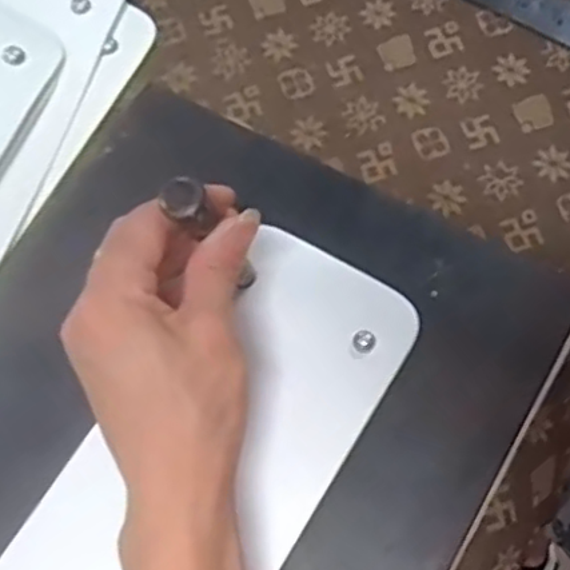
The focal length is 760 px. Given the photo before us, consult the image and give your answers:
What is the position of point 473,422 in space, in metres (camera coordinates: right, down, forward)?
(0.096, 0.070, 0.373)

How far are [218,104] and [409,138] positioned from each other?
4.69 inches

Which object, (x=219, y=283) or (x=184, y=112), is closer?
(x=219, y=283)

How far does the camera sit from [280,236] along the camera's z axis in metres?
0.42

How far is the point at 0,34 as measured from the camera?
48.9 centimetres

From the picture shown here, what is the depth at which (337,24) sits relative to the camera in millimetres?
482

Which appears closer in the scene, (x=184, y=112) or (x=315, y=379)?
(x=315, y=379)

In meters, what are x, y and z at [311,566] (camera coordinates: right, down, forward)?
(0.014, 0.135, 0.361)

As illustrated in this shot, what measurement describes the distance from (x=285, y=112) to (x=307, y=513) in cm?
23.7

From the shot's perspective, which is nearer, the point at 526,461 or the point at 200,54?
the point at 526,461

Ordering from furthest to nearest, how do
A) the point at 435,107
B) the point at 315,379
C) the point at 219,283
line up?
the point at 435,107, the point at 315,379, the point at 219,283

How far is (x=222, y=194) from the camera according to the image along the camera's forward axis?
37.7 centimetres

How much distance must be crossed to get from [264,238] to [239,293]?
3.4cm

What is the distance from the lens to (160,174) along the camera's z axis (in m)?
0.45

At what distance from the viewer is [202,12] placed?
504 mm

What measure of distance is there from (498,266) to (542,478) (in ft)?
0.38

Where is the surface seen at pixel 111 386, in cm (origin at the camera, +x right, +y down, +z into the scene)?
(-7.0, 4.2, 32.5)

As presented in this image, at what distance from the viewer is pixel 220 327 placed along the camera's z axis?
34.4 centimetres

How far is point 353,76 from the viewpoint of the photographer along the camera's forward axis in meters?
0.47

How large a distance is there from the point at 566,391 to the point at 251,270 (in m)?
0.18

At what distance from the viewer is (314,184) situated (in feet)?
1.44

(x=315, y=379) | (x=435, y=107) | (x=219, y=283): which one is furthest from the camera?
(x=435, y=107)
